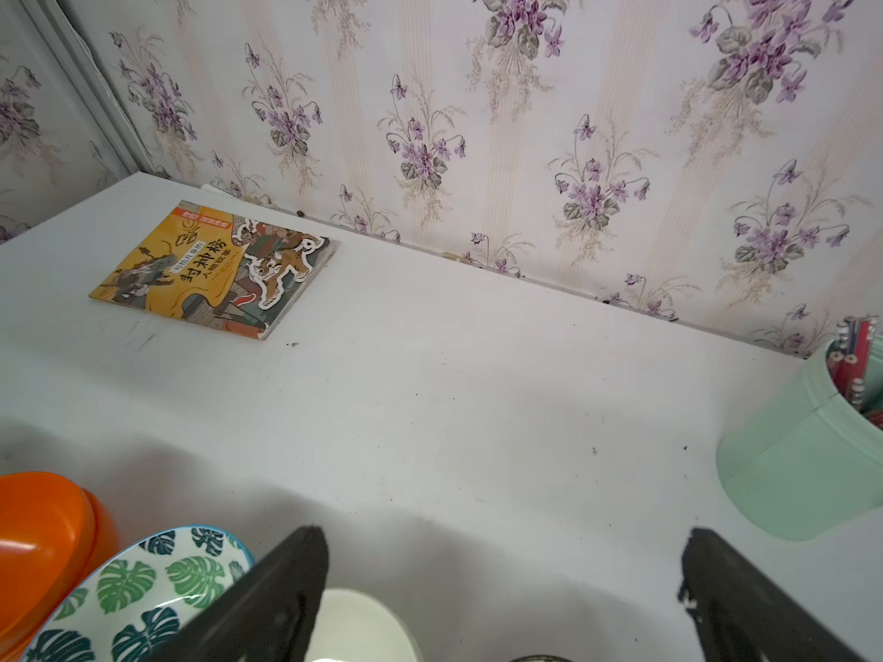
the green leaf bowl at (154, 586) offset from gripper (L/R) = 24.0cm to the left
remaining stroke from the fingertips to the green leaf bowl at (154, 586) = 9.7cm
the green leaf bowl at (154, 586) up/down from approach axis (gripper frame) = 17.5cm down
